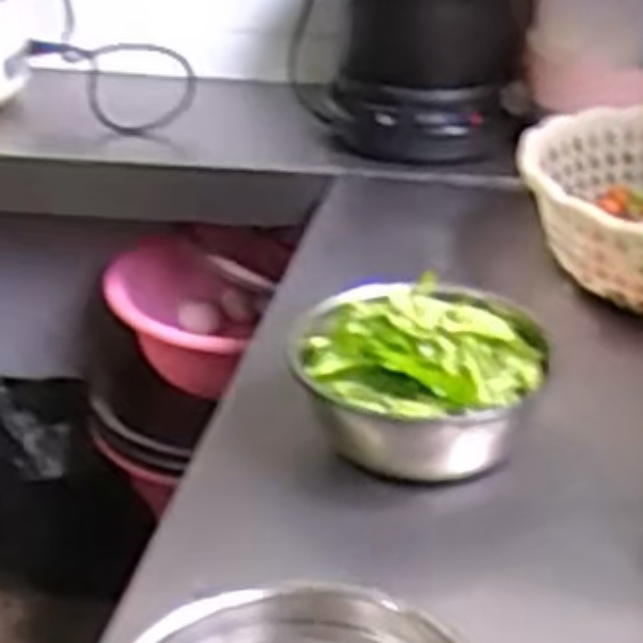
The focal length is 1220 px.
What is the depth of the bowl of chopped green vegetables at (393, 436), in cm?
87.4
